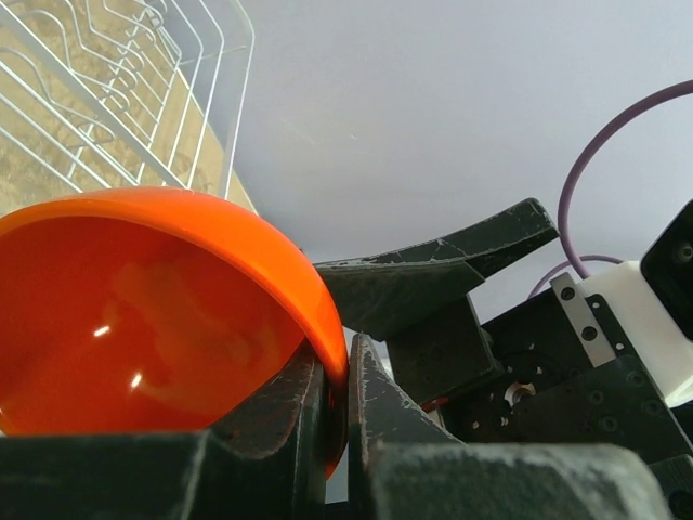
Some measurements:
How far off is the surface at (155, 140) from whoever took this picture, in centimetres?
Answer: 53.1 centimetres
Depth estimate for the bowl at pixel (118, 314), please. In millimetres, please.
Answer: 163 millimetres
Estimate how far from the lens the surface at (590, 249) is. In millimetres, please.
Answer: 738 millimetres
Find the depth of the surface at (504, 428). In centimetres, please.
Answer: 18.9 centimetres
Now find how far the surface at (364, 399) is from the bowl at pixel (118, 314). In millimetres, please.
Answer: 110 millimetres
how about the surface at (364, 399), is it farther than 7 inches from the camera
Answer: no
